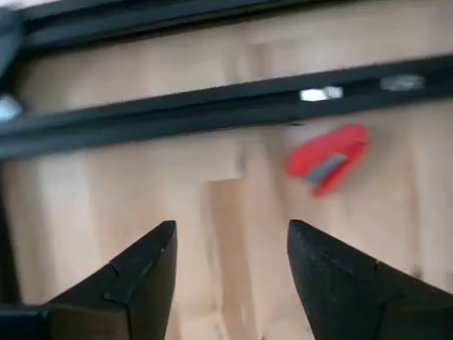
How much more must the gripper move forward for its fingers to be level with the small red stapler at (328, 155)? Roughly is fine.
About 0.06 m
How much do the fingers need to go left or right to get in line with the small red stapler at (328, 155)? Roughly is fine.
0.05 m to the right
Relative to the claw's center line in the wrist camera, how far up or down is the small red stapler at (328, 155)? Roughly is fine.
0.01 m up
